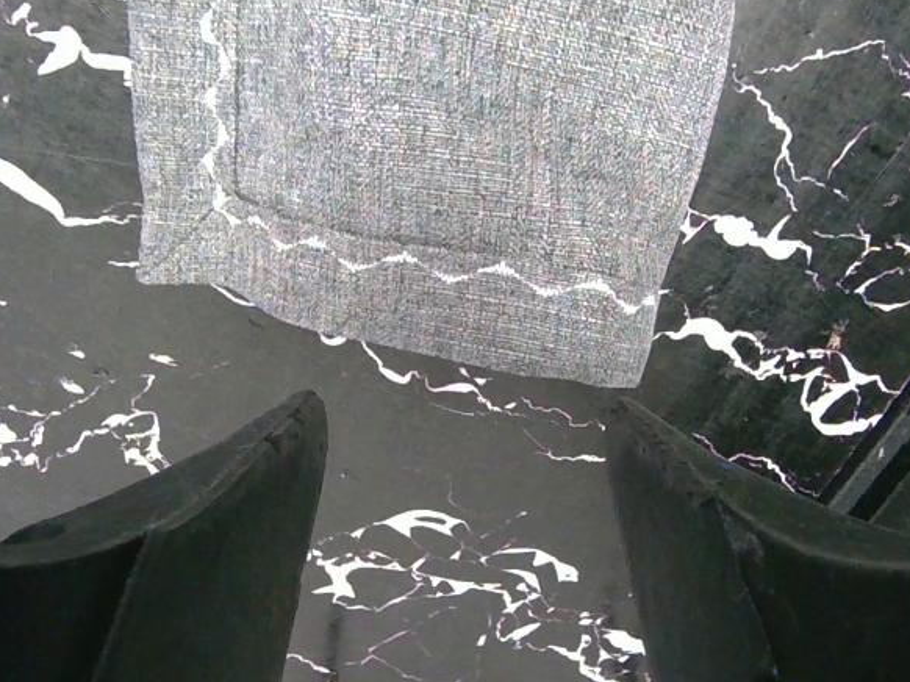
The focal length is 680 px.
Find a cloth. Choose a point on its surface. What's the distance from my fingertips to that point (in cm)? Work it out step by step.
Where the fingertips would meet: pixel (463, 406), depth ≈ 14.9 cm
Cloth: pixel (424, 108), depth ≈ 14.2 cm
Forward = object depth - fingertip depth = 14.2 - 14.9 = -0.7 cm
Right of the fingertips ≈ -0.8 cm
Down from the fingertips ≈ -6.3 cm
Distance = √(forward² + right² + down²) = √((-0.7)² + (-0.8)² + (-6.3)²) = 6.4 cm
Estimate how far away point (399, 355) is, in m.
0.21
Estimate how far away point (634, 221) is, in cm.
15.9
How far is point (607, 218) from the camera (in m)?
0.15
